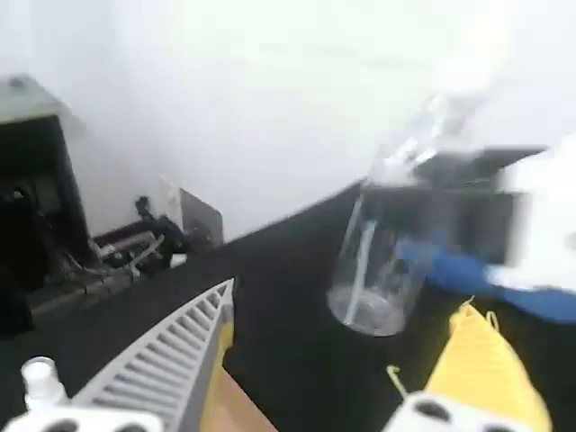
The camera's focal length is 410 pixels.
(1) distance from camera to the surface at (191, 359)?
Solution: 3.7in.
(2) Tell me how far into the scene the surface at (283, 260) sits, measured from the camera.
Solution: 23.4in.
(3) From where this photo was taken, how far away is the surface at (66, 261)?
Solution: 60.3in.
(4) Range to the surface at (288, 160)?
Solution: 37.4in.
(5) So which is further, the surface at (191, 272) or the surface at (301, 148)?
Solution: The surface at (301, 148).
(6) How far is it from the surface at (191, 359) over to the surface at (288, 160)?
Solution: 34.2in.
